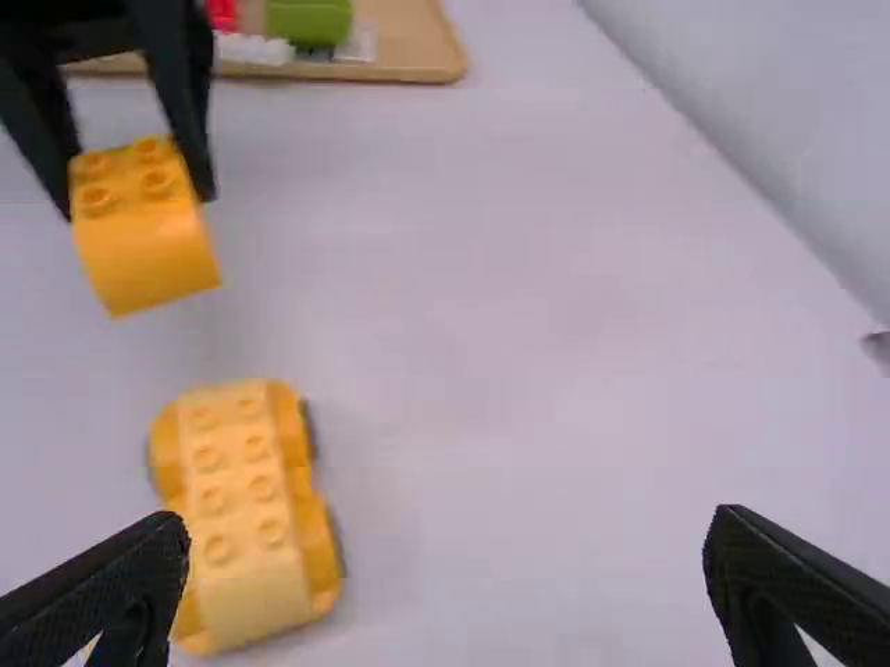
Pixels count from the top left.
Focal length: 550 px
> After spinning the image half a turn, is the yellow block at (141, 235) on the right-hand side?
yes
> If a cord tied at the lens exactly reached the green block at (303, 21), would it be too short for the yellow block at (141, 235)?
no
